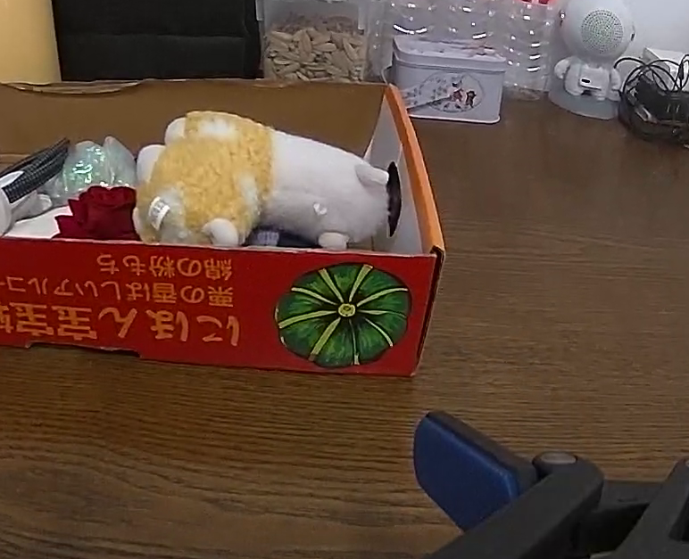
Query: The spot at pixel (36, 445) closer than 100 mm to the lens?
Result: no
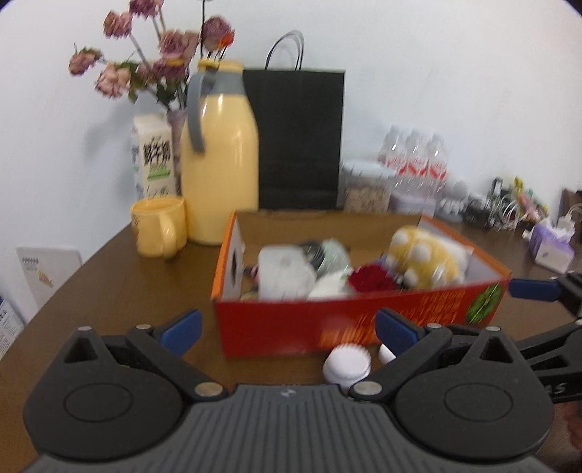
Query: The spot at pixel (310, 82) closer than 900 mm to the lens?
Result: yes
